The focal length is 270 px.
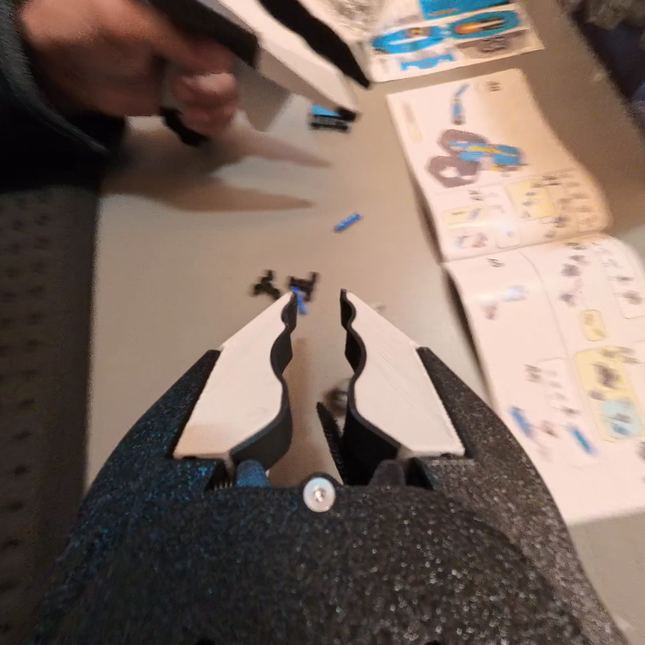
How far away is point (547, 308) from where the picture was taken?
0.638 ft

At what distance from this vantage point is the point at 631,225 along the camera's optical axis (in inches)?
8.59

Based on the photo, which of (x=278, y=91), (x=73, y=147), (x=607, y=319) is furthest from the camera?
(x=73, y=147)

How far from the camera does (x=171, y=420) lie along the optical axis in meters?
0.070

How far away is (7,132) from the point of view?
19.9 centimetres

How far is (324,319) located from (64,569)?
180 millimetres

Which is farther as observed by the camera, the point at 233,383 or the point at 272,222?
the point at 272,222

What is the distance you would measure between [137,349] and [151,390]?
36 mm

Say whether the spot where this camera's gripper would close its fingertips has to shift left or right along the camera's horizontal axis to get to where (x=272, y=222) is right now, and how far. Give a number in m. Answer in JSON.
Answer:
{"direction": "left", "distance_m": 0.043}

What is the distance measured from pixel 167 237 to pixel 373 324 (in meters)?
0.221

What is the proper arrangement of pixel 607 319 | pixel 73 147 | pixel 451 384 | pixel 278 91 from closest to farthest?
pixel 451 384, pixel 278 91, pixel 607 319, pixel 73 147

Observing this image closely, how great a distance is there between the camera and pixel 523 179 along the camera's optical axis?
22.3 cm

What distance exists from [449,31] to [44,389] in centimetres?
49.2

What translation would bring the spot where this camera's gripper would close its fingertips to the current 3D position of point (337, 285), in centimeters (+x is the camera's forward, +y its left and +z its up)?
(6.9, -1.3, 1.5)

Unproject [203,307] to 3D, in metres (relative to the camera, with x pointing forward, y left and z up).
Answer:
(0.223, 0.098, 0.012)

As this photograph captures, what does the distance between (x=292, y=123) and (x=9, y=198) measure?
0.259 meters

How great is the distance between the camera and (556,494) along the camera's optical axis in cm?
17.3

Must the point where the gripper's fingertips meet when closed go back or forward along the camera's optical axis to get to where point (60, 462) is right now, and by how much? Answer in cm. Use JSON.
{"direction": "forward", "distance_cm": 3.3}

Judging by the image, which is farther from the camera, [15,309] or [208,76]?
[15,309]

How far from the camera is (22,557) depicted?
0.167 meters

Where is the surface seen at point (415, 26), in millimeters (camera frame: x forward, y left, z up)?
(288, -99, 316)

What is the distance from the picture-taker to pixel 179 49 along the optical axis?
0.505 ft

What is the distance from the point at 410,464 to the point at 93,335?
10.34 inches

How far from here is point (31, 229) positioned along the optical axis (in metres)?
0.226

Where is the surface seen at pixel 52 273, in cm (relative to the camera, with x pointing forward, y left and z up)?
(21.5, 21.5, 3.9)

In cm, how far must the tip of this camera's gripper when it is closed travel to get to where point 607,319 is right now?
20.7
